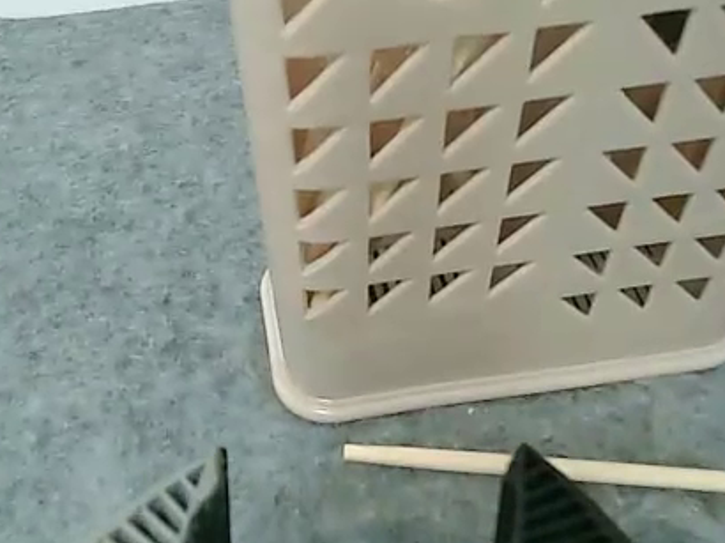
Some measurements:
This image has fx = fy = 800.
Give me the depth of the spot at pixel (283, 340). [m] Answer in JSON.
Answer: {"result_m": 0.201}
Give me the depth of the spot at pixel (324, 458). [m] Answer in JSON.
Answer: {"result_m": 0.208}
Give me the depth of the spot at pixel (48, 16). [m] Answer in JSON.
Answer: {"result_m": 0.351}
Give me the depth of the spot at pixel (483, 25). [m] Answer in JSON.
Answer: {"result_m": 0.143}
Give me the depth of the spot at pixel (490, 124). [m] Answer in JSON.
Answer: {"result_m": 0.156}
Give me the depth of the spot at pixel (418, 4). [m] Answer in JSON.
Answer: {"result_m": 0.138}
